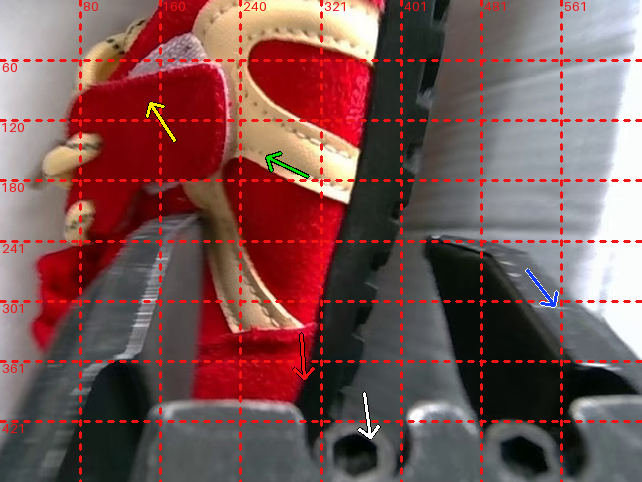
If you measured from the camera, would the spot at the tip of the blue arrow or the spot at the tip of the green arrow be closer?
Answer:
The spot at the tip of the blue arrow
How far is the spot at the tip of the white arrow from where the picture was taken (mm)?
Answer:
61 mm
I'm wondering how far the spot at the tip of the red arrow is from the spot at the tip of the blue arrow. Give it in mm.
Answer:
48 mm
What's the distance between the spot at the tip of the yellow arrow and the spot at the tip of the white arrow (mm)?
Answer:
82 mm
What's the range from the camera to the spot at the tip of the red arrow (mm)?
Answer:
100 mm
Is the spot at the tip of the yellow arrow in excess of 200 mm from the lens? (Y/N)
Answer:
N
